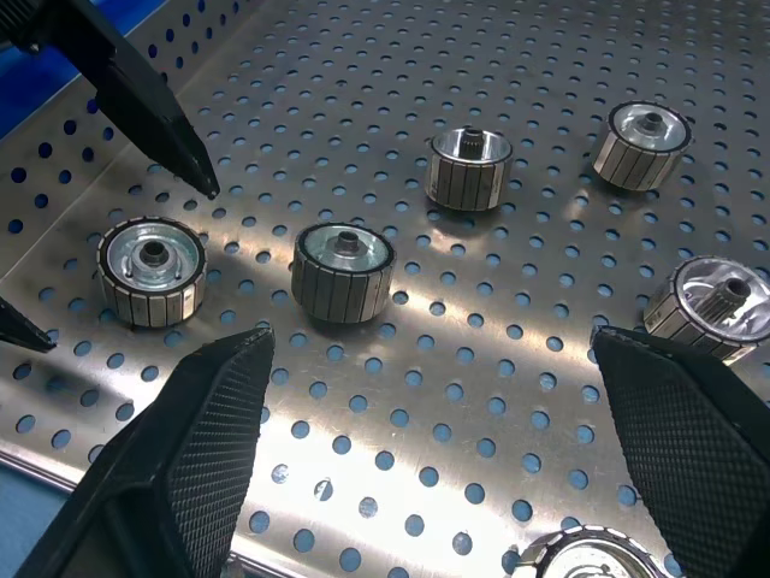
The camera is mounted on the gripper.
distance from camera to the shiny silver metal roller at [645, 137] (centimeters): 22.3
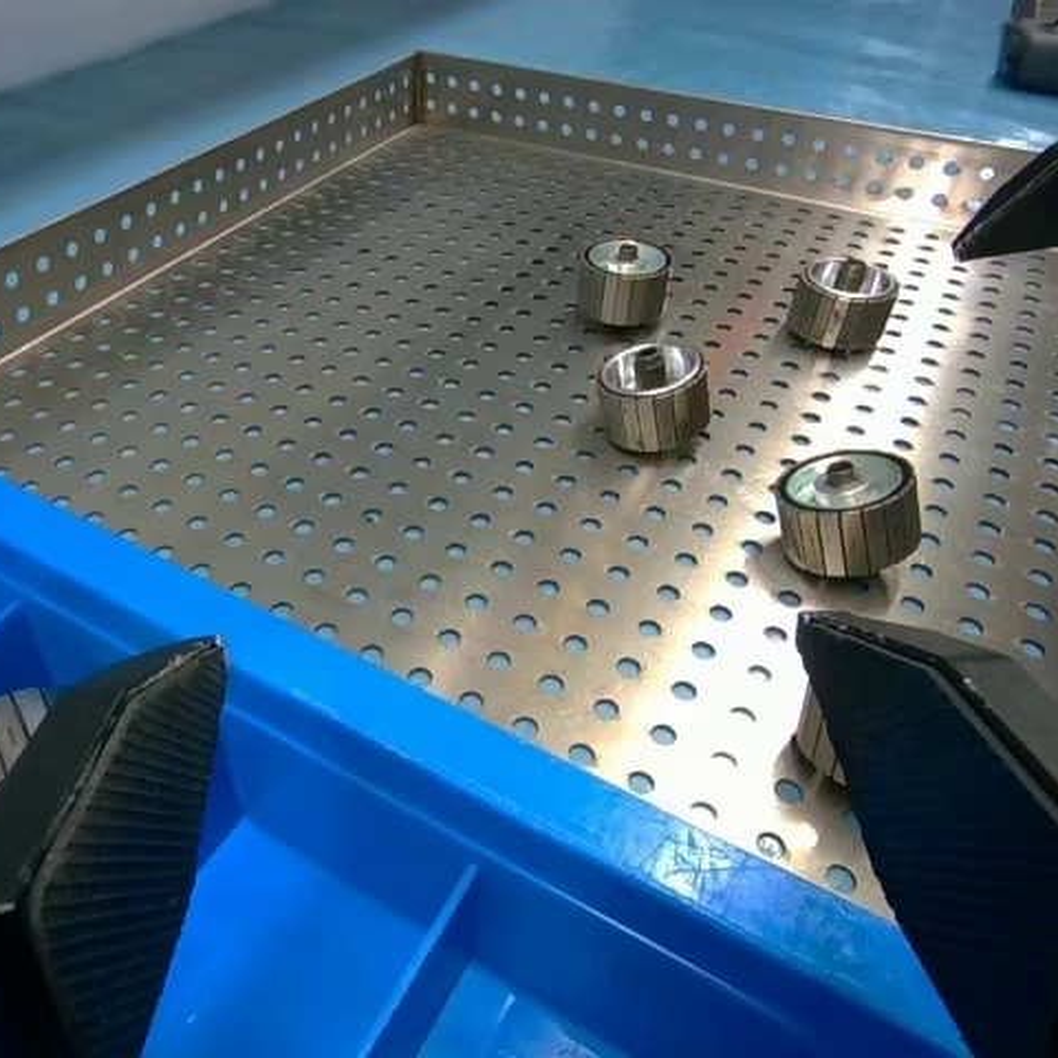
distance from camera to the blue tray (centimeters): 15.8
